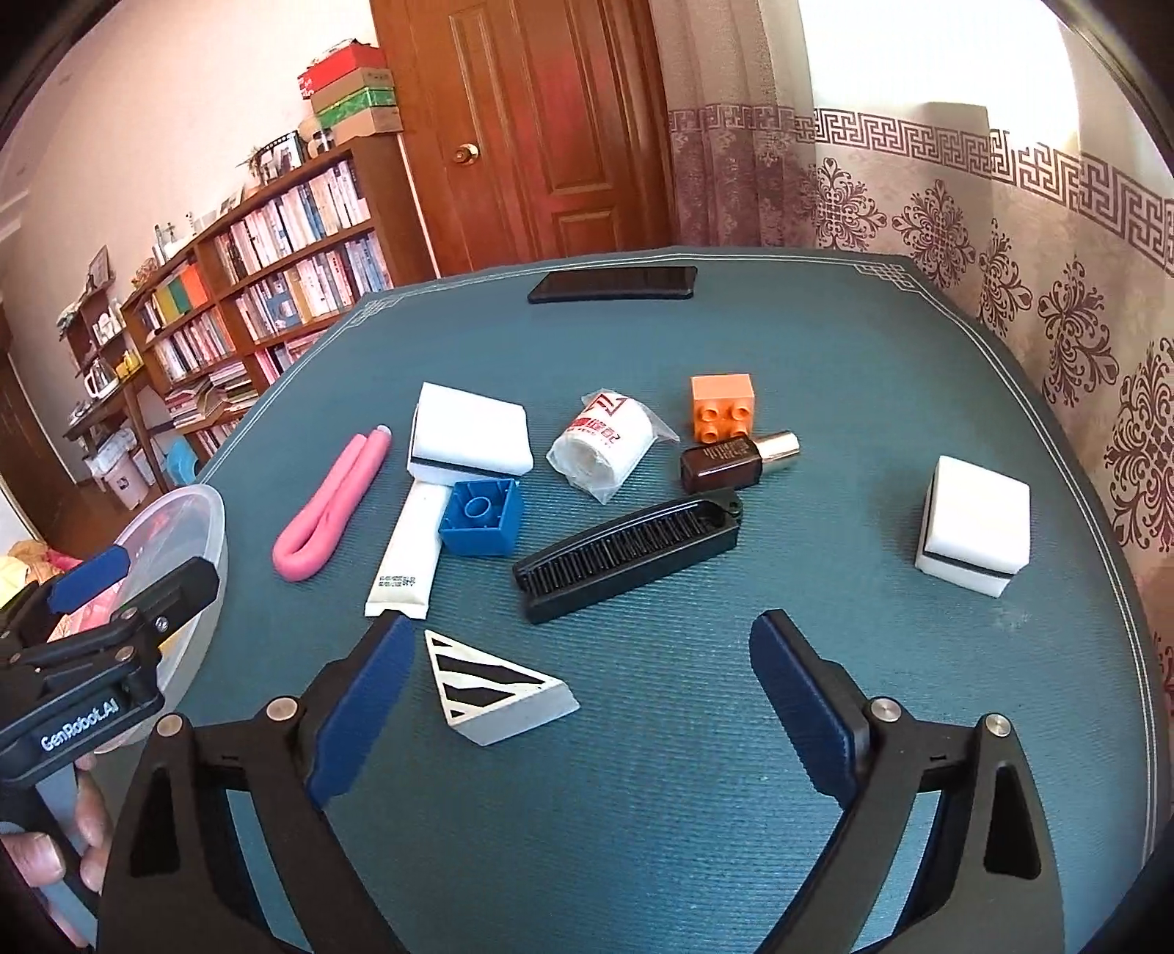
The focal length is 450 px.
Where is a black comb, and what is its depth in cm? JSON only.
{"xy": [605, 561], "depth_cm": 18.3}
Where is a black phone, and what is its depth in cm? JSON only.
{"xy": [633, 279], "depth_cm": 41.1}
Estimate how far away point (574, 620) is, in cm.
17.9
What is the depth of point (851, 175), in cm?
37.3
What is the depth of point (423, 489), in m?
0.22
